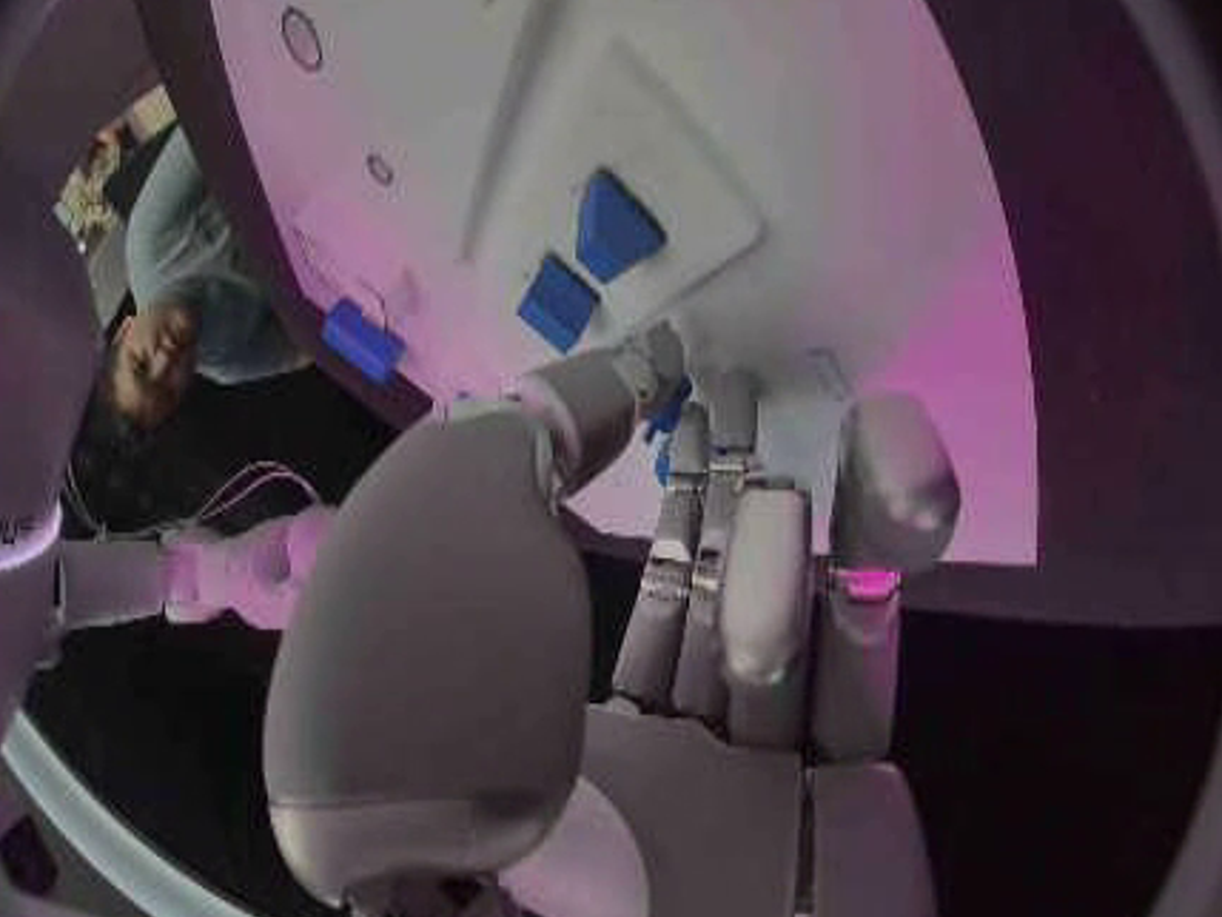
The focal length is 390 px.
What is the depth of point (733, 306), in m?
0.112
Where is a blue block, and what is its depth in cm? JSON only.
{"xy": [619, 232], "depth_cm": 8.8}
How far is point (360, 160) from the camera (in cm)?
11.7
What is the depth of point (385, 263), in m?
0.172
